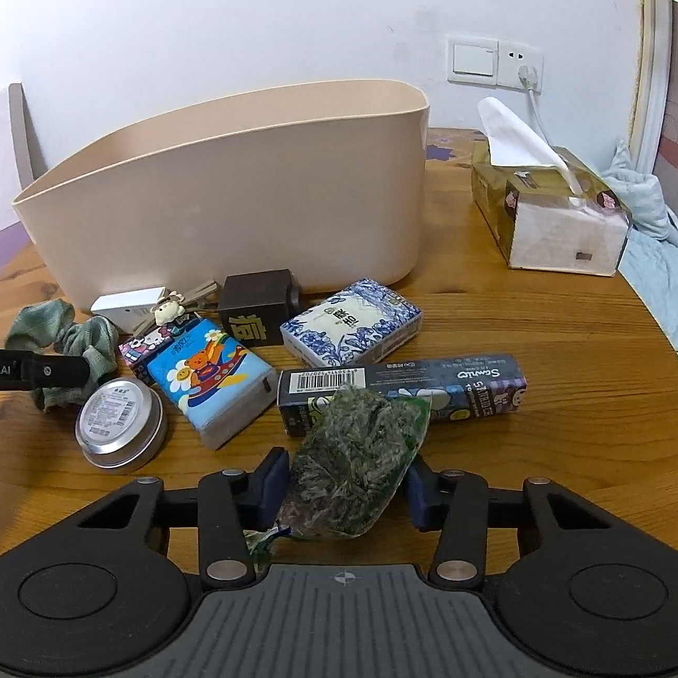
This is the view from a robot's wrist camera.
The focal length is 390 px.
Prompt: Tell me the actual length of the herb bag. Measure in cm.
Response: 5.4

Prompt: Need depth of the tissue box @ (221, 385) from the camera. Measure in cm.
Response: 18.0

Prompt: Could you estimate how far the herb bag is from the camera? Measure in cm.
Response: 12.3

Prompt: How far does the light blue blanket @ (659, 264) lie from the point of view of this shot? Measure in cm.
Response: 38.4

